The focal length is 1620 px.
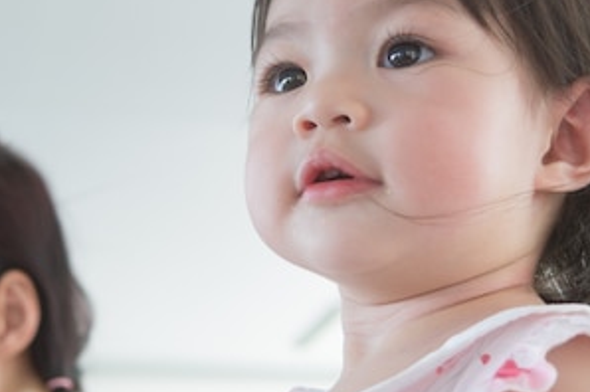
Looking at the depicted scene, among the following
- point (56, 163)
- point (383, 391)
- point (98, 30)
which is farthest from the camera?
point (56, 163)

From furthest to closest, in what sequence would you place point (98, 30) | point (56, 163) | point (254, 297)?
point (254, 297), point (56, 163), point (98, 30)

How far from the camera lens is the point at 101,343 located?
652cm

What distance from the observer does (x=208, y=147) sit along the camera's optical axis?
4.31 metres

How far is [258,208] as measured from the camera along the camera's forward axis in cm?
80

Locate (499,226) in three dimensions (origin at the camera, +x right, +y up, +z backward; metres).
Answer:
(0.10, -0.01, -0.78)

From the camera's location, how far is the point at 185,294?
18.9 ft

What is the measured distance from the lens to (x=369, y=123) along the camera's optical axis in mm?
747

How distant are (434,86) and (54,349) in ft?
3.00

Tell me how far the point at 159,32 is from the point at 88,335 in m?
1.84

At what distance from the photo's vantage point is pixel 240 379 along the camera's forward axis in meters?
6.85

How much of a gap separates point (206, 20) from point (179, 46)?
157 mm

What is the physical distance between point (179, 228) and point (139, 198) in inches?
11.2

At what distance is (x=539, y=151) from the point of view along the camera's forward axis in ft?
2.65

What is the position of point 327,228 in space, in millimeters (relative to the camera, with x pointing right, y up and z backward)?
(15, -15, -760)

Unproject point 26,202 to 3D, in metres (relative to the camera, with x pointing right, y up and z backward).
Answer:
(-0.27, -0.01, -1.60)

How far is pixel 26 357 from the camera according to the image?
159cm

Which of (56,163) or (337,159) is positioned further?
(56,163)

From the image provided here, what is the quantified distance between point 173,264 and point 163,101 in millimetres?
1547

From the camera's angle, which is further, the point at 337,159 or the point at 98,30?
the point at 98,30

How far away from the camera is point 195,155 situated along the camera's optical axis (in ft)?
14.4

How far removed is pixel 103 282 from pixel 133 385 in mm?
1388

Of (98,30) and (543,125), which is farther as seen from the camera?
(98,30)
